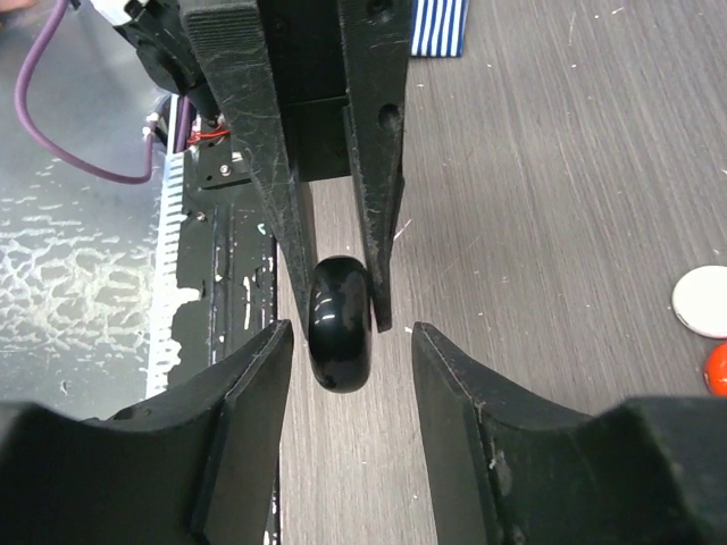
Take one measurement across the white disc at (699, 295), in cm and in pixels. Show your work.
Actual span ≈ 4.5 cm
Opposite edges: (699, 268), (699, 334)
Span in pixels = 334 - 268 = 66 px
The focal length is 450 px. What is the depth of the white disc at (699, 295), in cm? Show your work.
Depth = focal length × actual span / span in pixels = 450 × 4.5 / 66 = 30.7 cm
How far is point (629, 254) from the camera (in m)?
0.33
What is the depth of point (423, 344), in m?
0.12
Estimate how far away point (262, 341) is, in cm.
12.4
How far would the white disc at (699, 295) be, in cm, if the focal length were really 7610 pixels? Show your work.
Depth = focal length × actual span / span in pixels = 7610 × 4.5 / 66 = 518.9 cm
